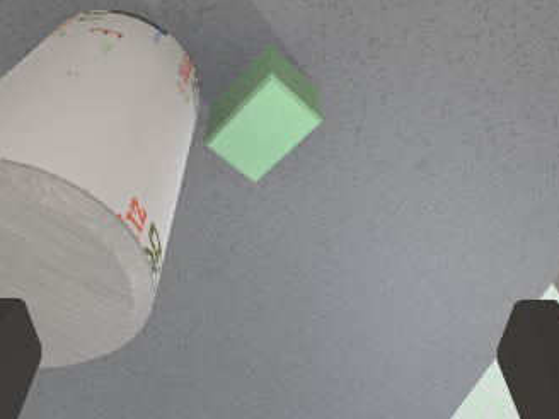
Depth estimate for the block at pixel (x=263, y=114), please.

18.0 centimetres

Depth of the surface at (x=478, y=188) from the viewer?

24.7 centimetres

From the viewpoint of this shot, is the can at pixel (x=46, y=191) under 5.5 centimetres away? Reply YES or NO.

NO

